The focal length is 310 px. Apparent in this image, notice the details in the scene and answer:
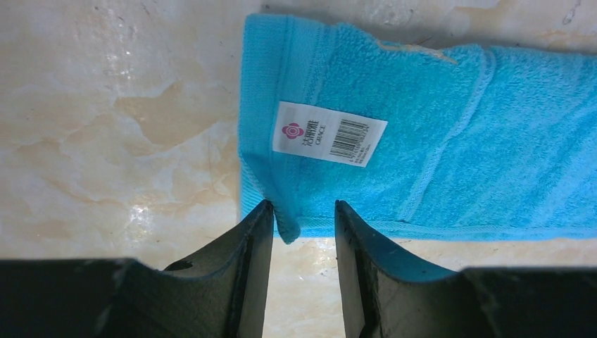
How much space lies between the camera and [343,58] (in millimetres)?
121

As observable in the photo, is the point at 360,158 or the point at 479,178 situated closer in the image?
the point at 360,158

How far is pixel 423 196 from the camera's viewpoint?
0.584ft

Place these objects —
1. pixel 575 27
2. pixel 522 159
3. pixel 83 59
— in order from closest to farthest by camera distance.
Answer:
pixel 83 59 < pixel 575 27 < pixel 522 159

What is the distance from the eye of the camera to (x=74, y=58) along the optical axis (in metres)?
0.12

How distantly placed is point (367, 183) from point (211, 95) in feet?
0.30

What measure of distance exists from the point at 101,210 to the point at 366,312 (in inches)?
6.00

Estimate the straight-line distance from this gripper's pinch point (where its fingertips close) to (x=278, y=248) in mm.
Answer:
61

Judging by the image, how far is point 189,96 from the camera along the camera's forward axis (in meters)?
0.13

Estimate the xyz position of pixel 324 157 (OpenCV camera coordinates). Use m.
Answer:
(0.010, -0.006, 0.153)

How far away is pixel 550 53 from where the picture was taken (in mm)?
138

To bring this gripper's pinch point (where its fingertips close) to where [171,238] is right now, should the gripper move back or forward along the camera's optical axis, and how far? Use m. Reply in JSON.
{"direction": "forward", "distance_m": 0.031}

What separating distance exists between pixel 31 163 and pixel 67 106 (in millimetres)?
38

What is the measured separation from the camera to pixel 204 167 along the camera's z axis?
0.512 ft

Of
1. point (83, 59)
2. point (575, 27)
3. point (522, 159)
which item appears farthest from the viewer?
point (522, 159)

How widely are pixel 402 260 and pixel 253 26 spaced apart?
9.5cm

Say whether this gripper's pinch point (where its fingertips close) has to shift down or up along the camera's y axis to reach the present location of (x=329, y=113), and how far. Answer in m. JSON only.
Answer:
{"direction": "up", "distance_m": 0.044}

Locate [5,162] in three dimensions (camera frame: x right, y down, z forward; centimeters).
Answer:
(-13.8, -0.3, 13.9)

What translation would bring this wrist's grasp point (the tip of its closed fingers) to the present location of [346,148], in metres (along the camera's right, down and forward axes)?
(0.021, -0.029, 0.001)

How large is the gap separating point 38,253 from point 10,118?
0.285ft

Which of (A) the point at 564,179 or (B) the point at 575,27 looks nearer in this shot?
(B) the point at 575,27

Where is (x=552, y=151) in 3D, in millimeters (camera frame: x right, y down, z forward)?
(142, -10, 171)

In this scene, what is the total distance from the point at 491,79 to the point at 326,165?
0.08 m

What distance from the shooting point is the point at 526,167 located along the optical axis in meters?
0.18

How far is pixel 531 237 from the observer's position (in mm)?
218

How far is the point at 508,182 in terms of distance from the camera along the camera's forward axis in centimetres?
18.2

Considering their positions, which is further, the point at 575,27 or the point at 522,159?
the point at 522,159
